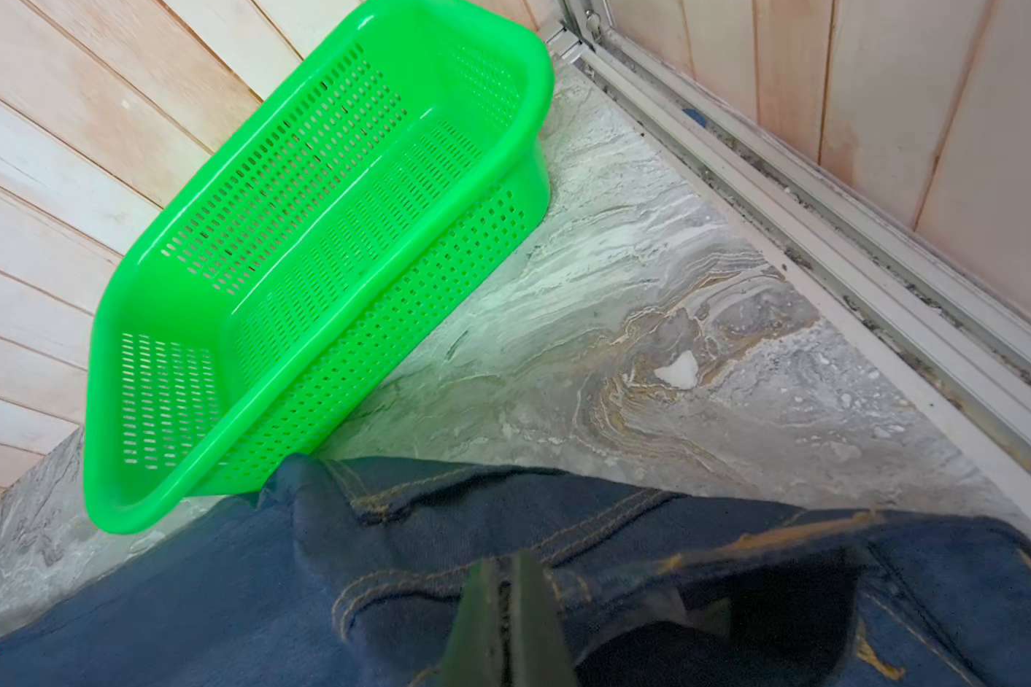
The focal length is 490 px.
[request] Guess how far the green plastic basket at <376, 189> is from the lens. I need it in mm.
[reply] That's 450 mm.
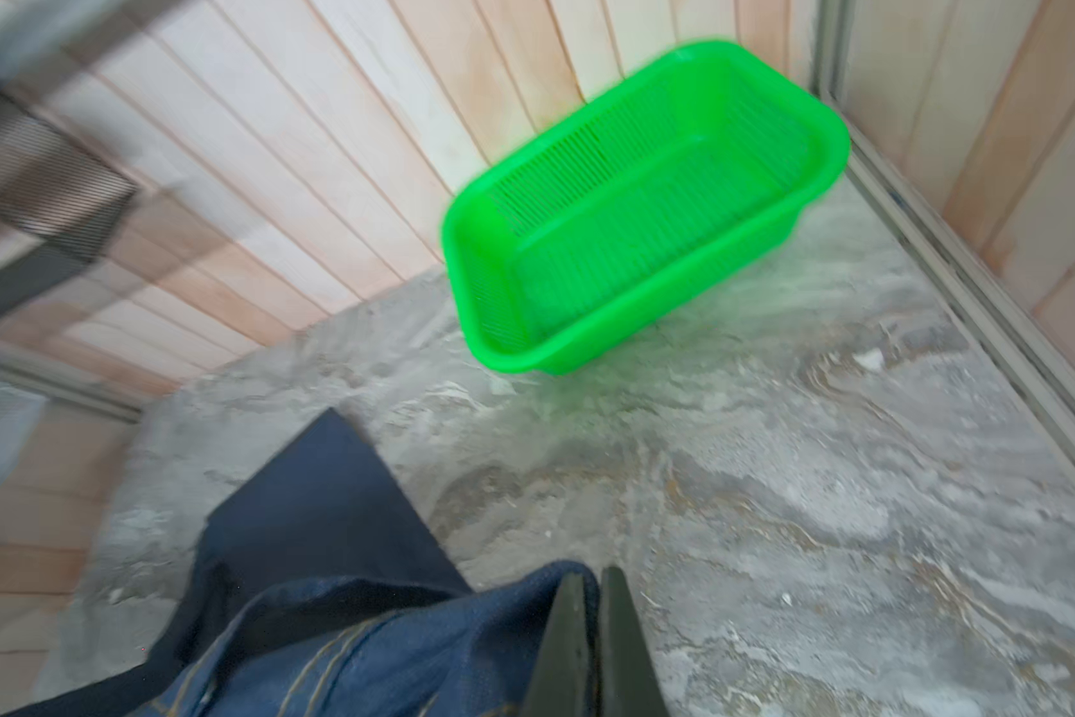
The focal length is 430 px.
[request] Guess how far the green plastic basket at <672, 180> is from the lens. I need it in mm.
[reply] That's 521 mm.
